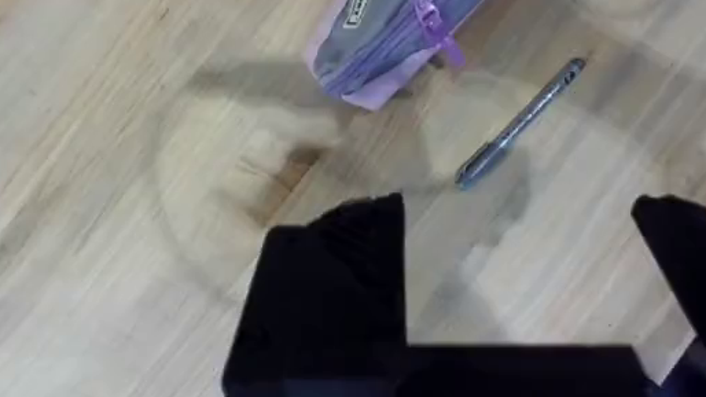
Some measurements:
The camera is 38.3 centimeters above the tabletop.
